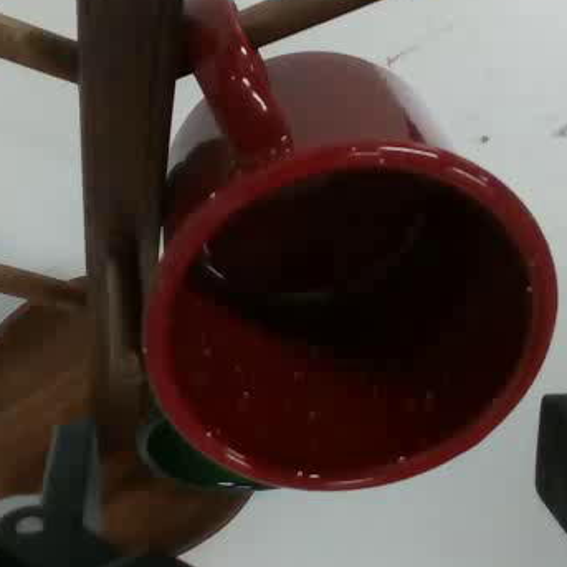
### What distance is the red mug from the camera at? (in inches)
about 13.7 inches

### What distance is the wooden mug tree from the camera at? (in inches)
about 18.8 inches

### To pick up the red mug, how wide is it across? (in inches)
about 4.2 inches

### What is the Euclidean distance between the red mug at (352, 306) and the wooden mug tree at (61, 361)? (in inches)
about 6.8 inches

